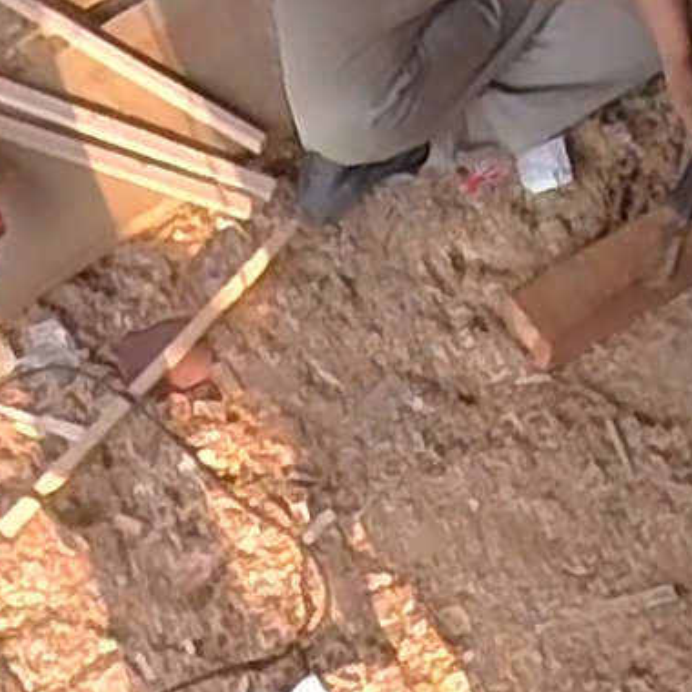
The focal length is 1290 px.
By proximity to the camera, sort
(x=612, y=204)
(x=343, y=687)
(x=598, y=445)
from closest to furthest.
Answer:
(x=343, y=687)
(x=598, y=445)
(x=612, y=204)

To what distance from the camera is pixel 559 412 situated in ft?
5.018

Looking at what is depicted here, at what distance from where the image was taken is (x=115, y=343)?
1550 mm

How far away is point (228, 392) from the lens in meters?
1.524

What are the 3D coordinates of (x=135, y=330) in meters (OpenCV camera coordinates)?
(-0.258, -0.019, 1.570)

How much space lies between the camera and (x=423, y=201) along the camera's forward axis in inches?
65.14

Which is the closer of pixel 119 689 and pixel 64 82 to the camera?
pixel 119 689

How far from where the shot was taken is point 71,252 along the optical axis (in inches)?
60.32

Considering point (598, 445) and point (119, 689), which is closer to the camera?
point (119, 689)

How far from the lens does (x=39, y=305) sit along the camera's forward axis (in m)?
1.527

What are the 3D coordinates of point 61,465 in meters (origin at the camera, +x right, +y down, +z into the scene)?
(-0.326, 0.137, 1.463)

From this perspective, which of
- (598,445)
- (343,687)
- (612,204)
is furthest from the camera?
(612,204)

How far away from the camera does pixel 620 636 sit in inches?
55.18

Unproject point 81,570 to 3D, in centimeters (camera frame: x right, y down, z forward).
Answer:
(-29.2, 24.8, 141.8)

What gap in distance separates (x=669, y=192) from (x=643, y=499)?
17.15 inches

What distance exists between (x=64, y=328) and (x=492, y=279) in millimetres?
526

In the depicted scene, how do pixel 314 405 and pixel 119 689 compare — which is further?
pixel 314 405

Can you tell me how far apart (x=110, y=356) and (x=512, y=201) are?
542 millimetres

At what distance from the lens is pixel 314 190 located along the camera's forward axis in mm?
1648

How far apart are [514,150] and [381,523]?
0.529 m

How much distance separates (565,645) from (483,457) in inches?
8.91

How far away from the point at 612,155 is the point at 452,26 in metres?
0.295

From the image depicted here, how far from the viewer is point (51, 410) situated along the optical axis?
1.488 m
